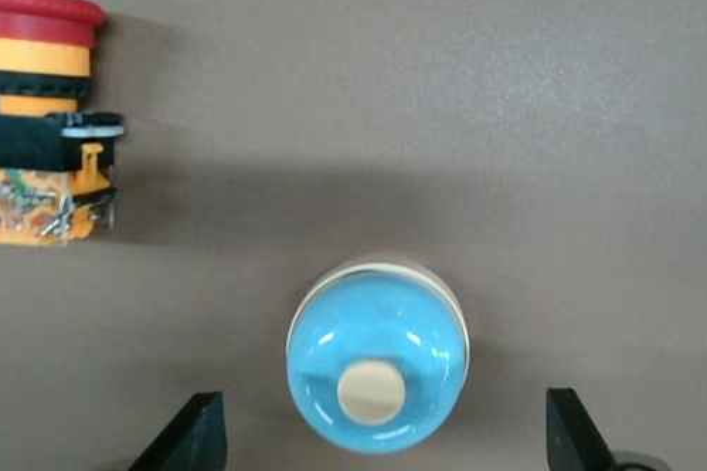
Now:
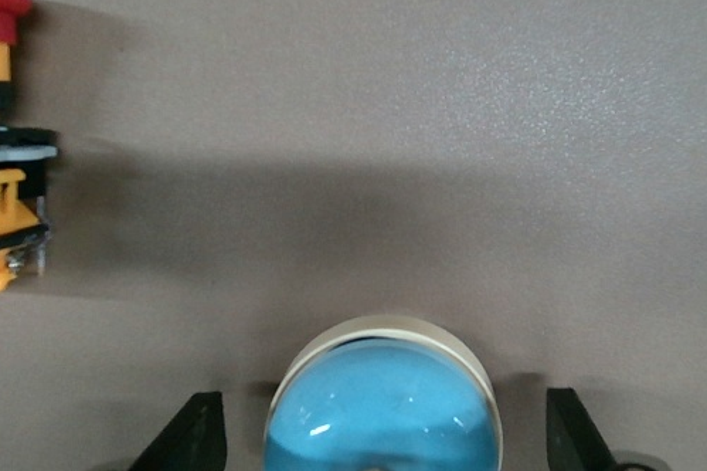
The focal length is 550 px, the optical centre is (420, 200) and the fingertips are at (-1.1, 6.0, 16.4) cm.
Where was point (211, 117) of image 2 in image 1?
[242, 102]
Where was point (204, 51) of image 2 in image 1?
[236, 52]
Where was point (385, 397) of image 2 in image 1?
[378, 307]
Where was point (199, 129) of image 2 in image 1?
[232, 112]
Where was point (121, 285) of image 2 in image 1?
[171, 236]
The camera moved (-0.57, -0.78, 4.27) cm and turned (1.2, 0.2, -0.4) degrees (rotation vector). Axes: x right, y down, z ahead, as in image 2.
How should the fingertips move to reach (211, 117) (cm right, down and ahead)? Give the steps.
In image 1: (242, 102)
Lens distortion: small
Corrected for the turn = (242, 102) rotated by (-1.2, -0.2, 0.4) degrees = (241, 112)
Disparity in x = 241 - 211 = 30 px
Pixels from centre = 241 - 420 = -179 px
Depth = (focal length * move right - pixels from centre * move ahead) / disparity = (550 * (-0.57) - (-179) * 4.27) / 30 = (-313.5 - (-764.33)) / 30 = 450.83 / 30 = 15.0 cm
Right of the camera = (x - centre x) * depth / focal length = (211 - 420) * 15.0 / 550 = -5.7 cm
Down from the camera = (y - centre y) * depth / focal length = (117 - 200) * 15.0 / 550 = -2.3 cm
Offset = (right, down, depth) - fingertips = (-5.7, -2.3, 15.0) - (-1.1, 6.0, 16.4) = (-4.6, -8.3, -1.4) cm
If I closed now, would that point be between the fingertips? no
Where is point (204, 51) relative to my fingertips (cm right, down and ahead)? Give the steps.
In image 1: (236, 52)
Lens distortion: small
Corrected for the turn = (236, 52) rotated by (-1.2, -0.2, 0.4) degrees = (236, 63)
Disparity in x = 236 - 204 = 32 px
Pixels from centre = 236 - 420 = -184 px
Depth = (focal length * move right - pixels from centre * move ahead) / disparity = (550 * (-0.57) - (-184) * 4.27) / 32 = (-313.5 - (-785.68)) / 32 = 472.18 / 32 = 14.8 cm
Right of the camera = (x - centre x) * depth / focal length = (204 - 420) * 14.8 / 550 = -5.8 cm
Down from the camera = (y - centre y) * depth / focal length = (51 - 200) * 14.8 / 550 = -4.0 cm
Offset = (right, down, depth) - fingertips = (-5.8, -4.0, 14.8) - (-1.1, 6.0, 16.4) = (-4.7, -10.0, -1.6) cm
If I closed now, would that point be between the fingertips? no
